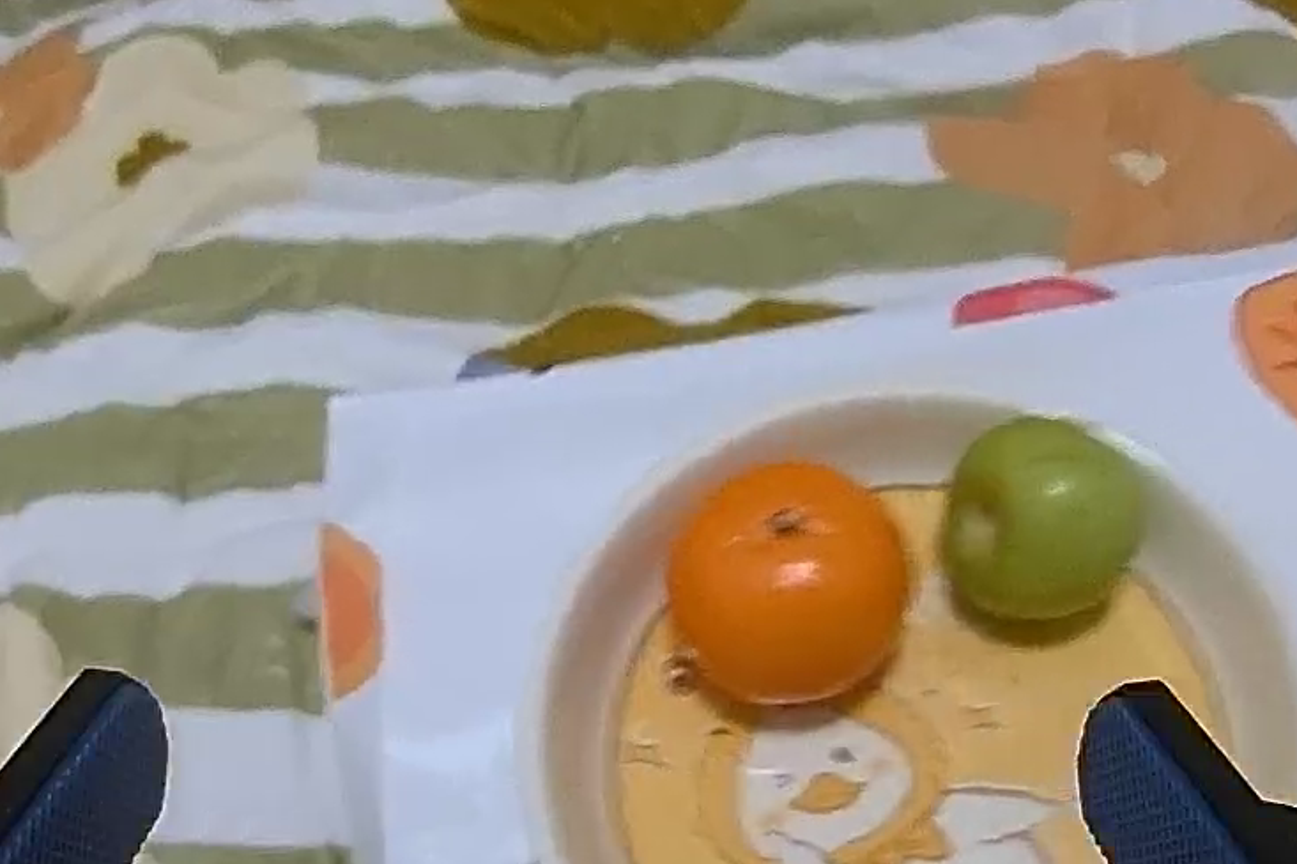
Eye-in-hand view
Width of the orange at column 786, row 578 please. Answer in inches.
Somewhere near 2.3 in.
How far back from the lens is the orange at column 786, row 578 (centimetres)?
Maybe 24.4 cm.
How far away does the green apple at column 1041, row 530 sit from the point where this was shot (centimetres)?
25.1 cm.
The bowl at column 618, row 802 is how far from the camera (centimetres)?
25.3 cm or so.
